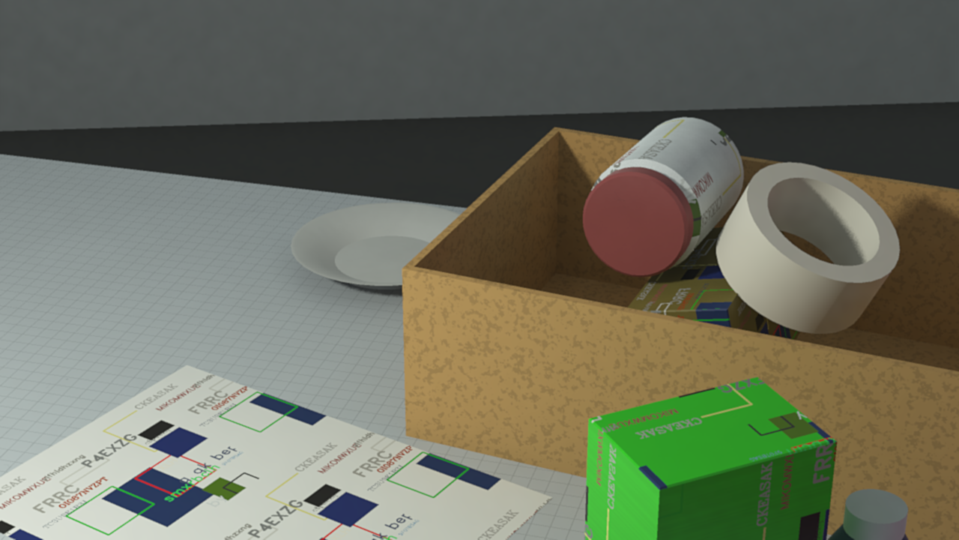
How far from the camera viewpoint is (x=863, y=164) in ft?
10.993

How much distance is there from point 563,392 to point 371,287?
28.9cm

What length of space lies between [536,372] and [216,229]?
438mm

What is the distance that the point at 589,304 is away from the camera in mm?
975

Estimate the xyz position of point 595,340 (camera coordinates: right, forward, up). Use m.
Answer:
(0.069, 0.983, -0.041)

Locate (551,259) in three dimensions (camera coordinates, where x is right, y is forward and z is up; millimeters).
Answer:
(54, 1261, 8)

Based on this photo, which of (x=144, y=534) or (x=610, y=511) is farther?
(x=144, y=534)

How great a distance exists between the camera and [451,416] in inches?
41.34

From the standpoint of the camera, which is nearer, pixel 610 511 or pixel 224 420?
pixel 610 511

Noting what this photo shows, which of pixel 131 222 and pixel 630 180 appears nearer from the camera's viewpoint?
pixel 630 180

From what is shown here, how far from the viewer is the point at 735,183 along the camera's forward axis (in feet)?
3.696

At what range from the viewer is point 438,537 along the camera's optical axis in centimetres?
97.1

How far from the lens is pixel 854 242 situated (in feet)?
3.506

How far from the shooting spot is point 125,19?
3.435 metres

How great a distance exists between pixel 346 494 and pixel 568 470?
13.8 centimetres

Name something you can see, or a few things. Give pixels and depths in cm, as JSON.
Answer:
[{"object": "jar", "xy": [662, 197], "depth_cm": 104.2}]

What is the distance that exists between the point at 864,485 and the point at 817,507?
0.184 m

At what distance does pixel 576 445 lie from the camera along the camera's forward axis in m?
1.020
